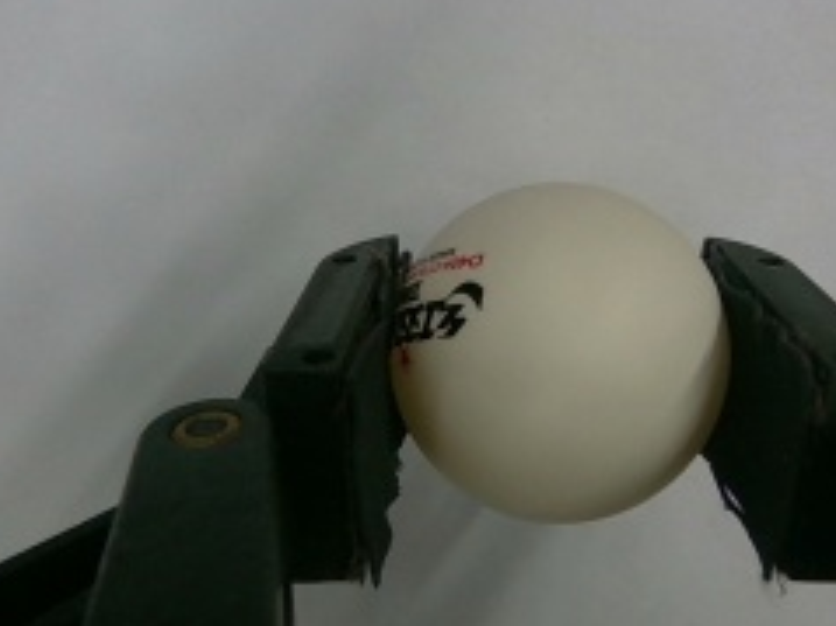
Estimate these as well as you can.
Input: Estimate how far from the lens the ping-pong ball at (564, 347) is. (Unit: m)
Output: 0.070
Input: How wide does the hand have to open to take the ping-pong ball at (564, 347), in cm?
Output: 3.4
